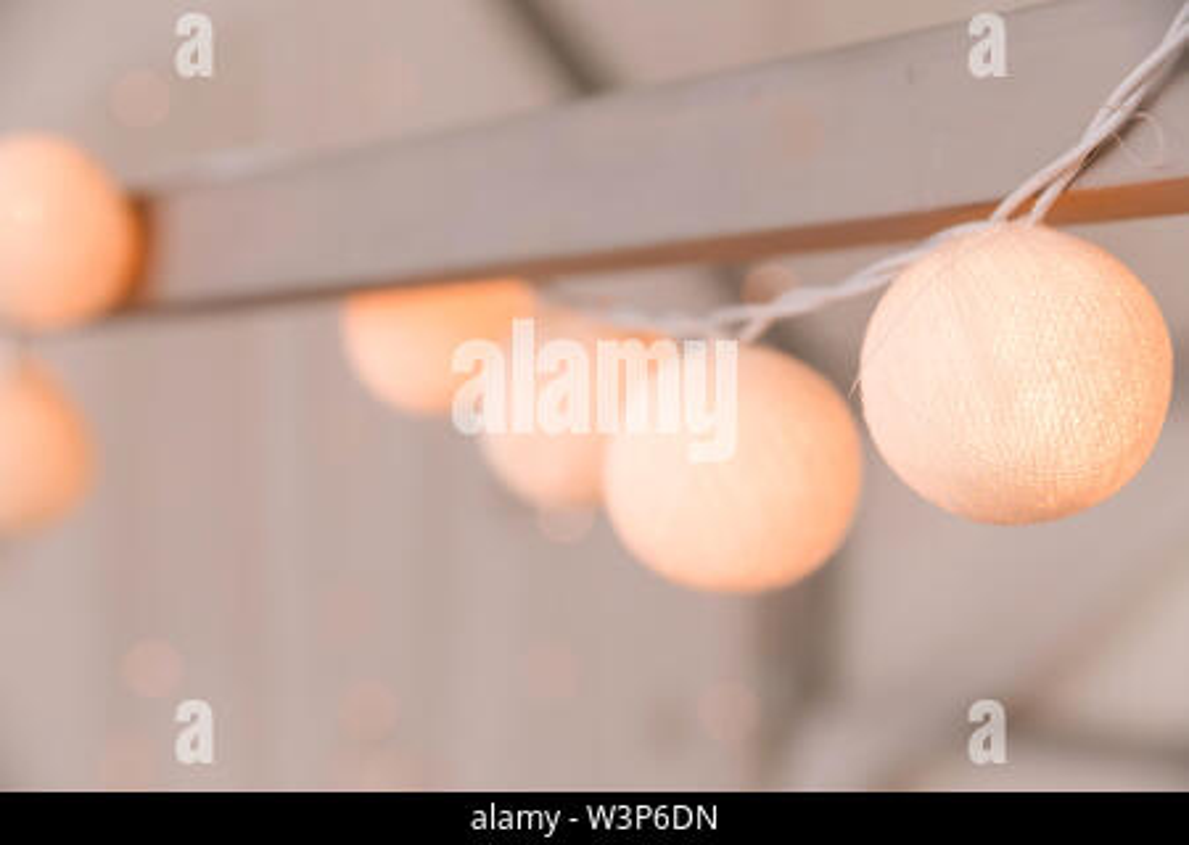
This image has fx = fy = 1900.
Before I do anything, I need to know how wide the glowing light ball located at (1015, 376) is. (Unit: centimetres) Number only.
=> 6.2
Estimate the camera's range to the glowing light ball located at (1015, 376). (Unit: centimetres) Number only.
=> 37.3
